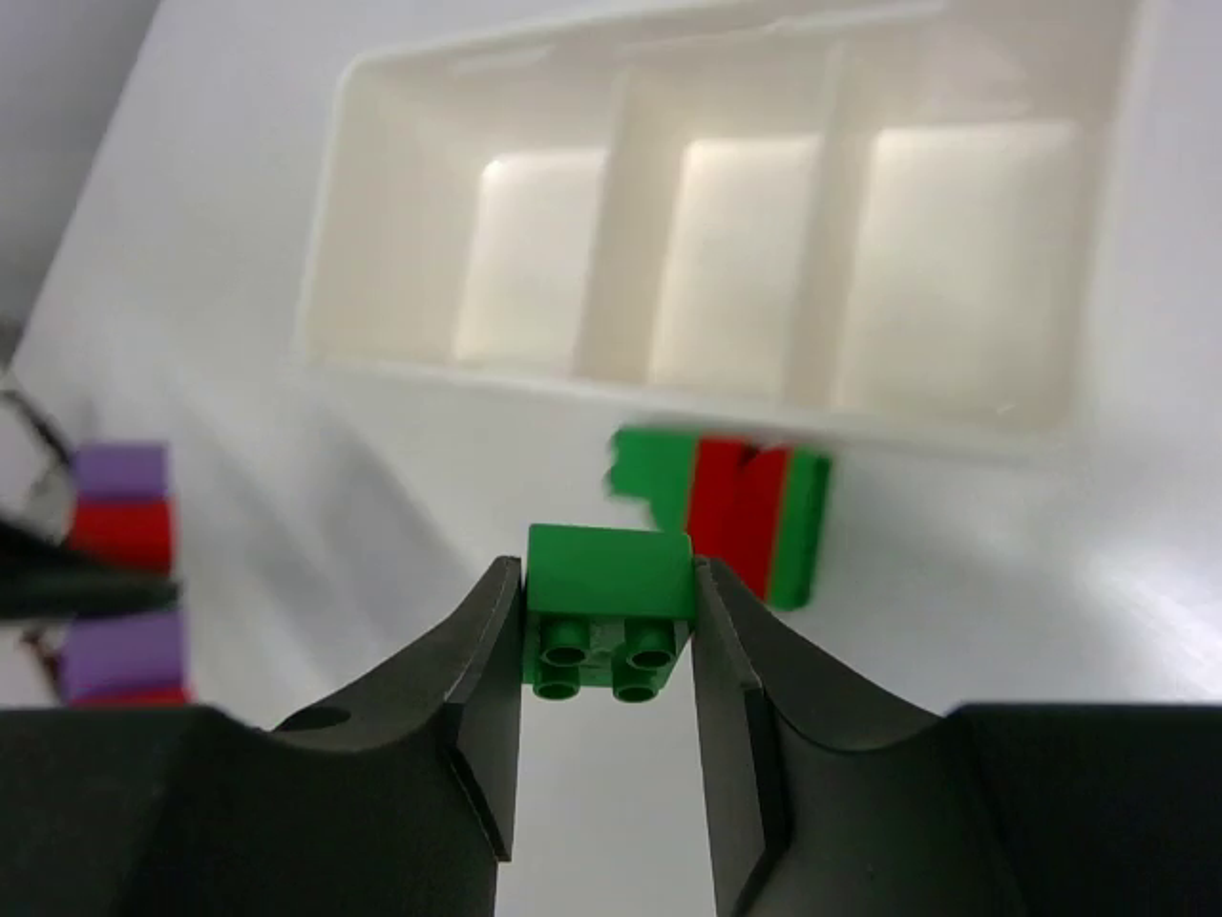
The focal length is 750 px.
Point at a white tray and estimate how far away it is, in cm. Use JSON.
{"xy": [694, 218], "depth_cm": 34.7}
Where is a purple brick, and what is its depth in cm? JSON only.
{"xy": [117, 654], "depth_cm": 22.5}
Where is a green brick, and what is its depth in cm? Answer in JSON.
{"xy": [608, 591], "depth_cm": 13.7}
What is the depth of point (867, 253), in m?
0.306
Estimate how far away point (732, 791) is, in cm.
9.7
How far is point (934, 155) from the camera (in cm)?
29.6
